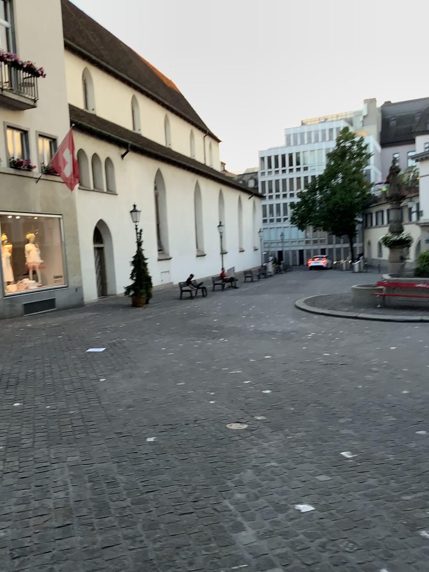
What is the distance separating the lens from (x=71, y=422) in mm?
4410

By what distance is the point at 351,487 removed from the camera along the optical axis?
2990 mm

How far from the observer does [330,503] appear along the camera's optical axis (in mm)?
2787

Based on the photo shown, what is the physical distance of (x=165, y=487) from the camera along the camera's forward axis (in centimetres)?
303

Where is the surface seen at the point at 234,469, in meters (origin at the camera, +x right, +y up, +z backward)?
(0.15, -1.31, -3.28)

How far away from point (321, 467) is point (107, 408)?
233 cm

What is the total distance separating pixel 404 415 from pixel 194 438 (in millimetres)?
2020

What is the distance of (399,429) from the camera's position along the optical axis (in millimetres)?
4098

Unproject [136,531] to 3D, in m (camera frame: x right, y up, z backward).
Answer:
(-0.41, -1.34, -2.52)

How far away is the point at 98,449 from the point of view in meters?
3.72

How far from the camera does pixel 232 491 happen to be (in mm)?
2945

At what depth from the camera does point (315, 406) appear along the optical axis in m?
4.76

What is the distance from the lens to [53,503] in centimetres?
286

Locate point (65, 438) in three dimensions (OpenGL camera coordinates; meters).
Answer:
(-1.26, -1.34, -4.01)
